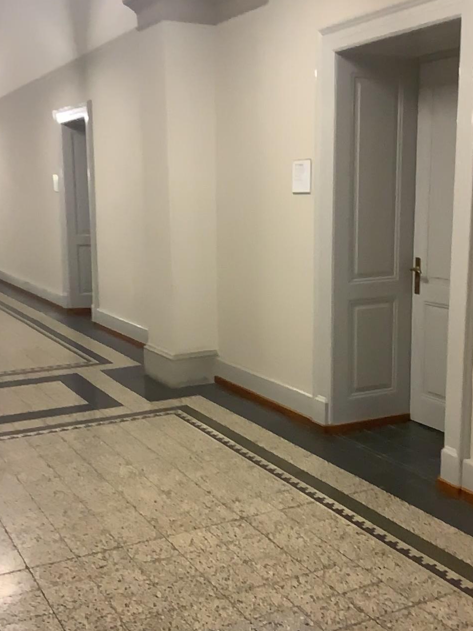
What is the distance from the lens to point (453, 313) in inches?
154

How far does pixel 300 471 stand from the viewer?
439 cm

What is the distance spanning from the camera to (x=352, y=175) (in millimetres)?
4762

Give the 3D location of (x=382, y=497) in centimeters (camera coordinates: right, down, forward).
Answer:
(74, 92, 399)

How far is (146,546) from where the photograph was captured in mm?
3472

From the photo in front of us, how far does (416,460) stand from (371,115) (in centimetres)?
211

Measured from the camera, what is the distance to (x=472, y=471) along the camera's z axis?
3.96 meters

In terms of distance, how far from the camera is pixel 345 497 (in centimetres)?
401

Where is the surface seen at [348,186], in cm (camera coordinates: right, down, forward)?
(67, -77, 474)

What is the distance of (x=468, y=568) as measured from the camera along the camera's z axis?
3220 millimetres

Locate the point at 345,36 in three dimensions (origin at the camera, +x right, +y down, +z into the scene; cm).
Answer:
(61, -157, 451)

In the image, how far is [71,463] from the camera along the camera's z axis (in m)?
4.51

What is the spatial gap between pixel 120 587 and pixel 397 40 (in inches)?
122

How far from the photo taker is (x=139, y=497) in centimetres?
404
